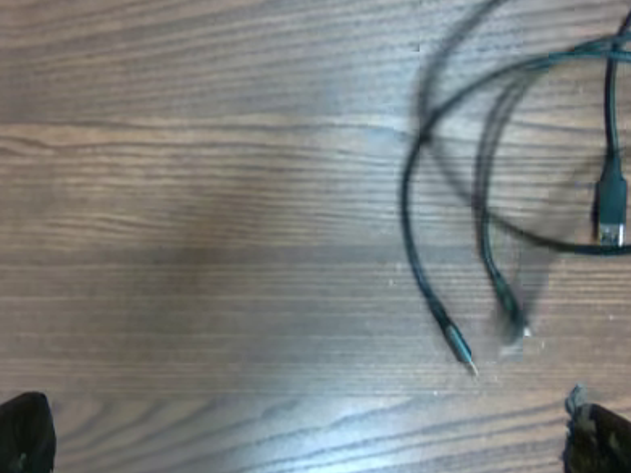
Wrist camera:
how far apart the spot at pixel (247, 231) and the USB plug seen at (610, 215)
In inches, please. Tell me briefly.
Around 8.1 inches, point to point.
How far does the camera sit from the USB plug seen at (610, 215), in inches? Tell me briefly.
I'd estimate 11.5 inches.
What's the length of the vector from the spot at pixel (255, 433) to the spot at pixel (336, 139), in inches? Tell me briefly.
Around 7.1 inches.
the depth at the spot at pixel (47, 301), in inches? Tell me briefly.
About 12.0 inches.
Please report the distance between the lens and the spot at pixel (5, 272). In inches, please. Tell me briefly.
That's 11.9 inches.
For the log: distance between the spot at pixel (518, 76) and the spot at pixel (47, 301), in inches? Tell me briefly.
Best guess: 11.7 inches.
